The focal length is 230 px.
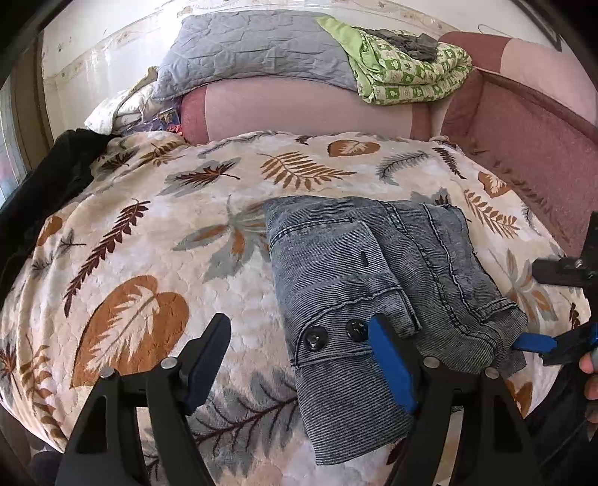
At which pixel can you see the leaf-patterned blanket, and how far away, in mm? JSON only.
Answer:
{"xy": [157, 231], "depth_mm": 252}

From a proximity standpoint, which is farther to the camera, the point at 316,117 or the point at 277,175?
the point at 316,117

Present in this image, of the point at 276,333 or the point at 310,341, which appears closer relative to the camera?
the point at 310,341

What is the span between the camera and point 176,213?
278 millimetres

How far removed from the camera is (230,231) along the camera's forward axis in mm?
254

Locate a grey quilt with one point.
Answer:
(253, 48)

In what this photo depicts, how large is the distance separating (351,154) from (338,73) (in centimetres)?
27.1

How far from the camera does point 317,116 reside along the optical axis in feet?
1.744

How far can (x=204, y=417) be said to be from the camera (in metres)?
0.118

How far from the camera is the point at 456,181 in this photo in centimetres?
33.9

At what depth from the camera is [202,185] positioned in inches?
13.04

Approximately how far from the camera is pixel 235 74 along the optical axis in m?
0.456

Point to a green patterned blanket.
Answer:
(407, 71)

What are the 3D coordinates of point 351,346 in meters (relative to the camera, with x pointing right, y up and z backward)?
(0.029, -0.049, -0.117)

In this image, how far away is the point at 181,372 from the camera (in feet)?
0.215

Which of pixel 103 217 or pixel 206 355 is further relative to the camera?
pixel 103 217

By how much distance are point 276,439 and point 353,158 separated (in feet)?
1.447

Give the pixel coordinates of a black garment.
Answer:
(48, 180)

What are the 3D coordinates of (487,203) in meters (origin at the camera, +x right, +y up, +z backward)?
(0.363, 0.100, -0.321)

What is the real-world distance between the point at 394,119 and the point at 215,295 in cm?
65.6

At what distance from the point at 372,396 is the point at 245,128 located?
0.625 meters
